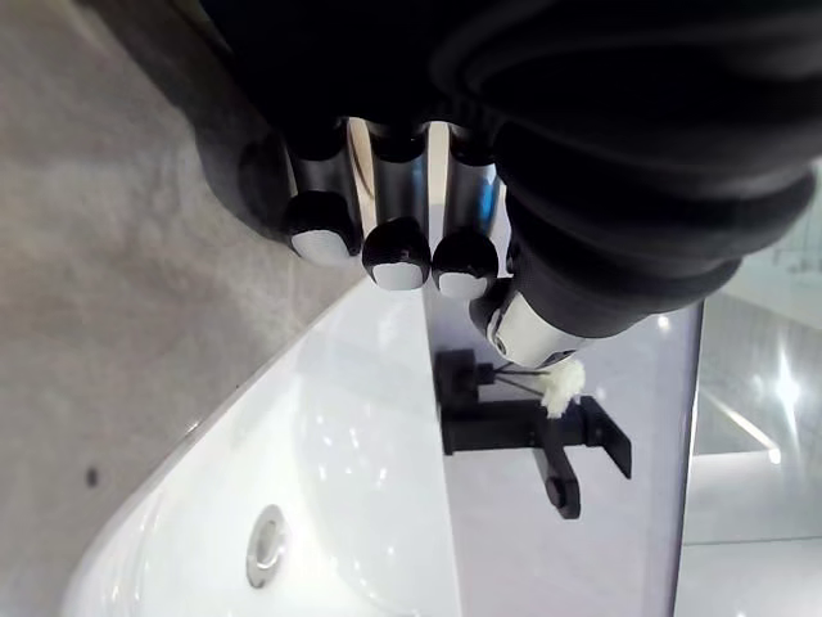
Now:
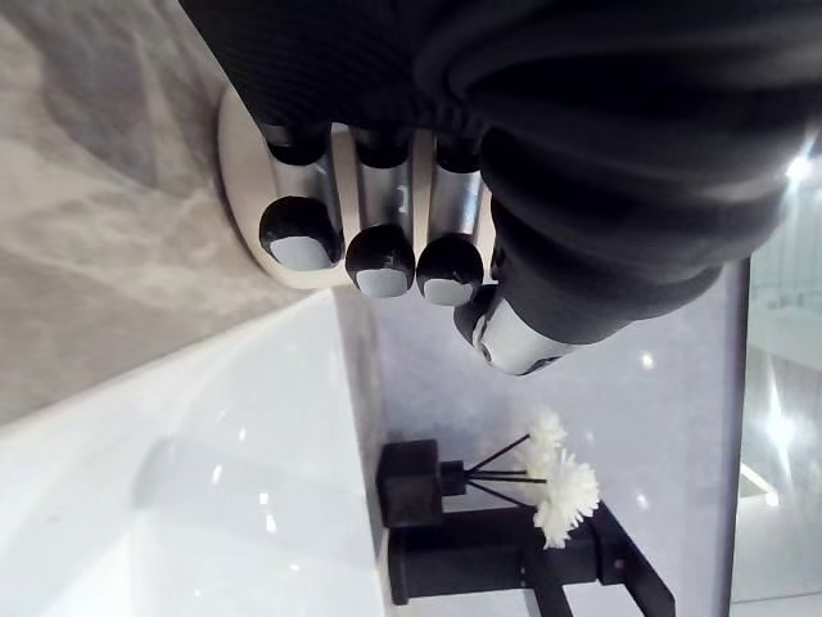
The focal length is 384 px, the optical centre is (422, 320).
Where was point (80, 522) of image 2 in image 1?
[281, 373]
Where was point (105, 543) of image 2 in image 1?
[289, 388]
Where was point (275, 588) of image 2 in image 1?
[377, 425]
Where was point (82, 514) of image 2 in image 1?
[282, 369]
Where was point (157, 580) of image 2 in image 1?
[312, 415]
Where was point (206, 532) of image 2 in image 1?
[339, 389]
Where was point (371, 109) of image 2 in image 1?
on the gripper
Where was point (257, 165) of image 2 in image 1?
hidden
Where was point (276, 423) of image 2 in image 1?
[379, 325]
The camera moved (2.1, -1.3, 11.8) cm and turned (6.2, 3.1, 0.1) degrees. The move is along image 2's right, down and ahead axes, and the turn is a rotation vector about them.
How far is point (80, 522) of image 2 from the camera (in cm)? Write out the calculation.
Match in image 1: (281, 373)
Lens distortion: small
Corrected for the turn = (281, 373) rotated by (-6.2, -3.1, -0.1) degrees = (254, 418)
Disparity in x = 254 - 80 = 174 px
Pixels from centre = 254 - 422 = -168 px
Depth = (focal length * move right - pixels from centre * move ahead) / disparity = (384 * 2.1 - (-168) * 11.8) / 174 = (806.4 - (-1982.4)) / 174 = 2788.8 / 174 = 16.0 cm
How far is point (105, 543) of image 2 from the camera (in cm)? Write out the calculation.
Match in image 1: (289, 388)
Lens distortion: small
Corrected for the turn = (289, 388) rotated by (-6.2, -3.1, -0.1) degrees = (262, 434)
Disparity in x = 262 - 105 = 157 px
Pixels from centre = 262 - 422 = -160 px
Depth = (focal length * move right - pixels from centre * move ahead) / disparity = (384 * 2.1 - (-160) * 11.8) / 157 = (806.4 - (-1888)) / 157 = 2694.4 / 157 = 17.2 cm
